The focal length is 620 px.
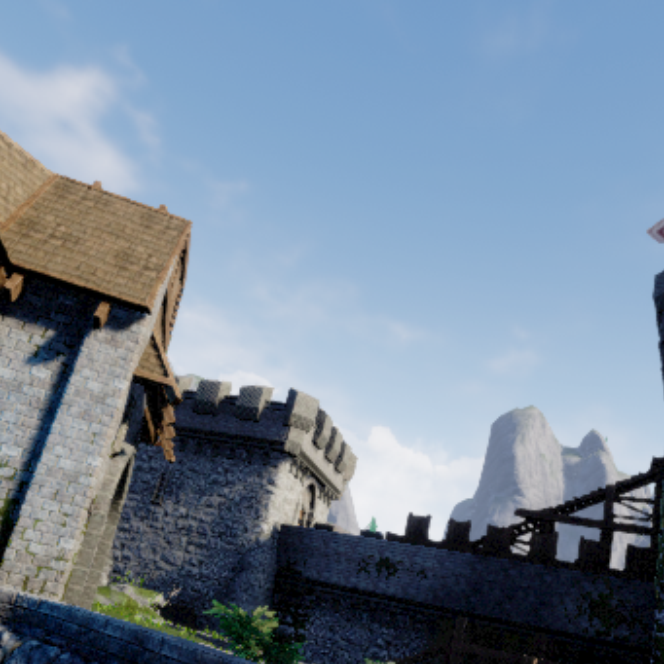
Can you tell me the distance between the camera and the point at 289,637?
28.9 meters

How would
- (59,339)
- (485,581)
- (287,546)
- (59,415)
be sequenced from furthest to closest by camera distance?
(287,546) → (485,581) → (59,339) → (59,415)

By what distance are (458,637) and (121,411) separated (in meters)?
17.6

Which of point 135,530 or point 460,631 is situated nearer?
point 460,631

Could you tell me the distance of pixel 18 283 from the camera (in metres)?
11.3

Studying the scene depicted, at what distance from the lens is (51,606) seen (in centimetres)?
793

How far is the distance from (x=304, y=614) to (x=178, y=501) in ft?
29.4

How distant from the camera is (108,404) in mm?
11227

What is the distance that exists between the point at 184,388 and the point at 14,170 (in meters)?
22.5

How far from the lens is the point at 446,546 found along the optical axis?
2862cm

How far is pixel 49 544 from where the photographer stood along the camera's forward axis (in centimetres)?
1008

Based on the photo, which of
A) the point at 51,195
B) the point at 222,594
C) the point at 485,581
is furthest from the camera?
the point at 222,594

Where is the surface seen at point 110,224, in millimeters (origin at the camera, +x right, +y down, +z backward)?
(-4664, -2107, -13665)

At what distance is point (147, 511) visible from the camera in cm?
3221

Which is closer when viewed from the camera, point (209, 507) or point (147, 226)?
point (147, 226)

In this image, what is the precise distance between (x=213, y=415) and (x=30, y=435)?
22.7m

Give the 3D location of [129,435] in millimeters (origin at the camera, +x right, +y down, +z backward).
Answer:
(-4810, 2514, -14531)

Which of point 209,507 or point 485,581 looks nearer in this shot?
point 485,581

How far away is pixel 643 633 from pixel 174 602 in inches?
842

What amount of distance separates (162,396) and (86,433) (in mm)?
2306

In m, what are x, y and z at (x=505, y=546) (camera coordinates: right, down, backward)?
(8.04, 10.02, -27.63)

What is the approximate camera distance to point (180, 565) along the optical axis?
99.3 ft

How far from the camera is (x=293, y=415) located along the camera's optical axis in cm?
3184
